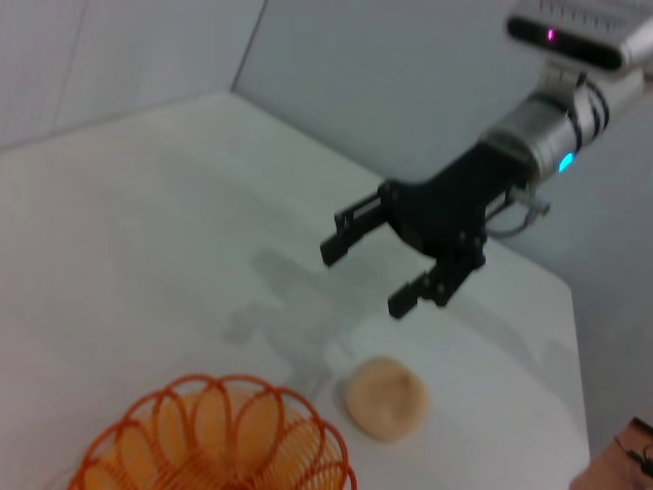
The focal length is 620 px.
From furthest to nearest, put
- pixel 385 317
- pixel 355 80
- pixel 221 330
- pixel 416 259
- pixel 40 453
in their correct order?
pixel 355 80 > pixel 416 259 > pixel 385 317 > pixel 221 330 > pixel 40 453

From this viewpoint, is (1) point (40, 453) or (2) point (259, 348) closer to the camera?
(1) point (40, 453)

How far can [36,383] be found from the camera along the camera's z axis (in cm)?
37.2

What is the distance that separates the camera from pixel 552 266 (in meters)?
0.883

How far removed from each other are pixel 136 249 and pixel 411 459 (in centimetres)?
27.4

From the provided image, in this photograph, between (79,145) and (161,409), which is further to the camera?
(79,145)

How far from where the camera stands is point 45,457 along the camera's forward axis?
1.106 feet

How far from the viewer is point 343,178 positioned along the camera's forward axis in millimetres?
839

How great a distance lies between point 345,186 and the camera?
2.683ft

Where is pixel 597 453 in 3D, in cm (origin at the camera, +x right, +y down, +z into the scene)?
(42.5, 31.6, 96.2)

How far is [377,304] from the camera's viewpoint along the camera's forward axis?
61.1 cm

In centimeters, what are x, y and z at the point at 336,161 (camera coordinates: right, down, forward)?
(2.3, -12.2, 87.7)

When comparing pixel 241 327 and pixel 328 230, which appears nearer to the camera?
pixel 241 327

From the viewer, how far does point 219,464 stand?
365mm

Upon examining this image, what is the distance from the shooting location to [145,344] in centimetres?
43.5

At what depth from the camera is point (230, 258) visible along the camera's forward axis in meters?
0.565

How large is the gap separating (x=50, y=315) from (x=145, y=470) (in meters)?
0.141

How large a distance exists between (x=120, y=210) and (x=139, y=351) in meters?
0.171

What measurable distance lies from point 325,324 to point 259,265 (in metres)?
0.085

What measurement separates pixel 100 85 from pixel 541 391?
52.9 centimetres

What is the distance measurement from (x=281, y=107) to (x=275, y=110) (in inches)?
0.40

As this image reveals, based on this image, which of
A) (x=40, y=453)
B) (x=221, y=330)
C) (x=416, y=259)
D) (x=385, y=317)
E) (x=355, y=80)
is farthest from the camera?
(x=355, y=80)

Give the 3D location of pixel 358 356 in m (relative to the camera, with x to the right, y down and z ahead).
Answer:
(0.033, 0.093, 0.530)
